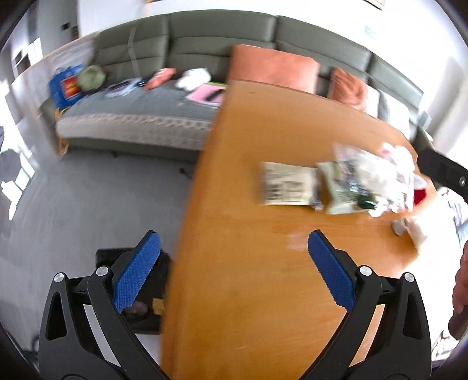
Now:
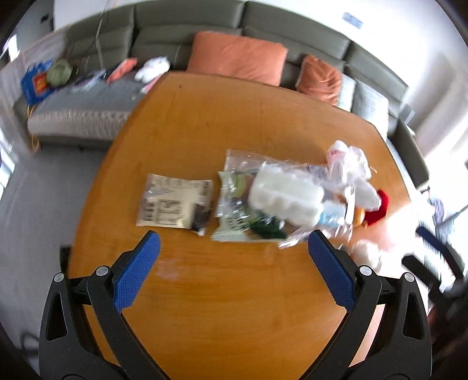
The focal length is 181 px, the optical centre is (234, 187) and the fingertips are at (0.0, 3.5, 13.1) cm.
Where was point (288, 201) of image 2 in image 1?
[381, 179]
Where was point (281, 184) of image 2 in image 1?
[375, 167]
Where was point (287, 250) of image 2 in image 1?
[372, 221]
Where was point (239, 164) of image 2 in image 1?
[345, 152]
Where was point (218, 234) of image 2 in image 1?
[334, 207]
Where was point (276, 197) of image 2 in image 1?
[375, 175]
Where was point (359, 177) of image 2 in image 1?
[407, 168]
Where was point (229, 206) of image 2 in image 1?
[339, 185]
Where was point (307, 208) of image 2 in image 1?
[390, 186]
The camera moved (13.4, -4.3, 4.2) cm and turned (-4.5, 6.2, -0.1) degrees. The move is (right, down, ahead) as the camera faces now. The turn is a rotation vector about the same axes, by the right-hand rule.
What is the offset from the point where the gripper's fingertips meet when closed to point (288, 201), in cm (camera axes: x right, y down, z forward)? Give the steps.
Match in image 1: (381, 179)
Lens distortion: too large to triangulate
Estimated depth ~ 17.2 cm
Right of the camera ~ 5.3 cm
Down from the camera ~ 1.3 cm
From the fingertips = (right, down, depth) - fingertips = (5.3, 1.3, 17.2) - (0.0, 3.5, 13.1) = (5.3, -2.2, 4.1) cm
Would the fingertips close on that exact spot? no
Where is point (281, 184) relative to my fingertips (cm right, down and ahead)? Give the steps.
Match in image 1: (375, 167)
Lens distortion: too large to triangulate
Estimated depth ~ 17.8 cm
Right of the camera = (x - centre x) * depth / focal length = (281 - 234) * 17.8 / 181 = 4.6 cm
Down from the camera = (y - centre y) * depth / focal length = (184 - 187) * 17.8 / 181 = -0.3 cm
From the fingertips = (right, down, depth) - fingertips = (4.6, -0.3, 17.8) - (0.0, 3.5, 13.1) = (4.6, -3.8, 4.7) cm
Would the fingertips close on that exact spot? no
